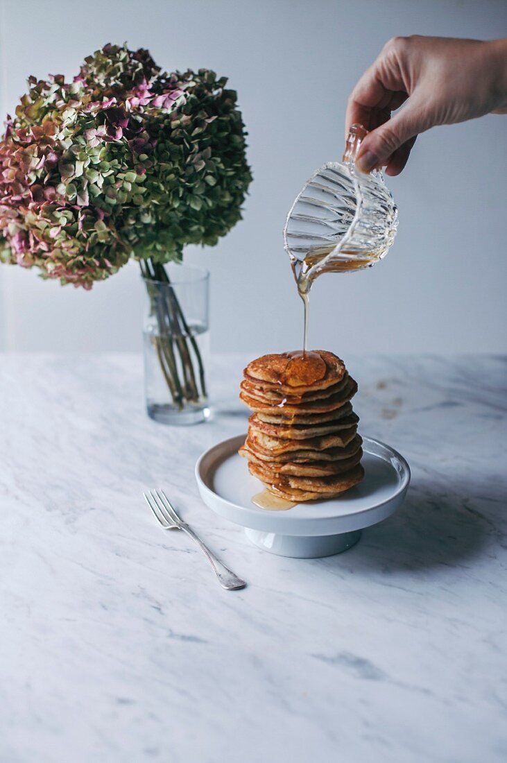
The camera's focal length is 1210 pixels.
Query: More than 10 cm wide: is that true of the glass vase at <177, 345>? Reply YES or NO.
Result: NO.
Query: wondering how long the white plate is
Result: 19 cm.
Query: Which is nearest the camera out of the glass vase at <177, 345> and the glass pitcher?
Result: The glass pitcher.
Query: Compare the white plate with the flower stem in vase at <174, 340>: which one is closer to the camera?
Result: The white plate.
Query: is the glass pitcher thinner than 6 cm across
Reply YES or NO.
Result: NO.
